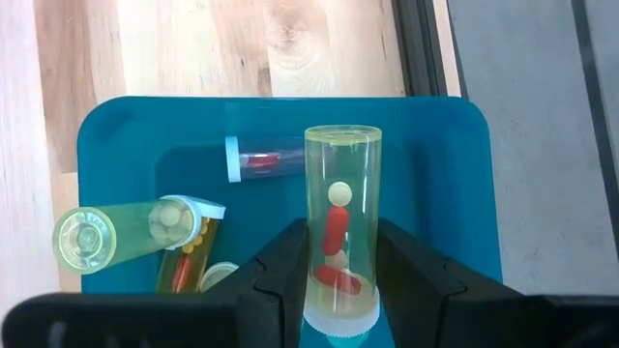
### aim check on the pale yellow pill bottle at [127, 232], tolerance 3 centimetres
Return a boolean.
false

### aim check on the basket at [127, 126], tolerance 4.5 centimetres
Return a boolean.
false

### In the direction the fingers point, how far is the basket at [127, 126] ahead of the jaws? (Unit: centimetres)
around 4.0 centimetres

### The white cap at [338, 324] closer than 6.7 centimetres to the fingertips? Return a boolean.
true

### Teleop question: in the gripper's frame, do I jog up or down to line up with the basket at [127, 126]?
up

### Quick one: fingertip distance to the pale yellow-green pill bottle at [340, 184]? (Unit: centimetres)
around 2.6 centimetres

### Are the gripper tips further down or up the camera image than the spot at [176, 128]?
down

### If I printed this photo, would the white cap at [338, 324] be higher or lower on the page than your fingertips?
lower

